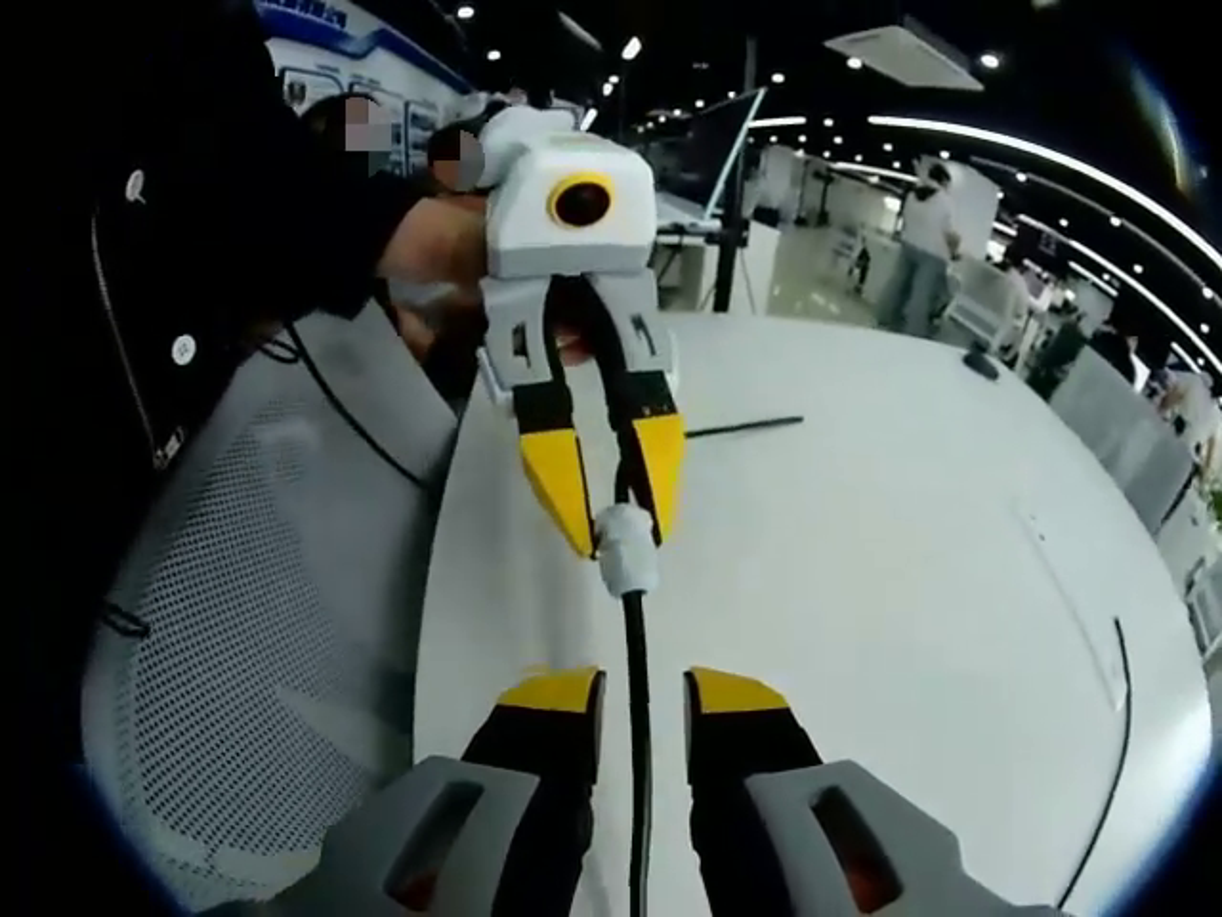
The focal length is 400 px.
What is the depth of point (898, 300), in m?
2.73
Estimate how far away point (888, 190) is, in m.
3.33
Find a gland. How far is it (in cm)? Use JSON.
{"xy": [623, 541], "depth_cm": 13.6}
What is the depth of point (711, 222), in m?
0.51
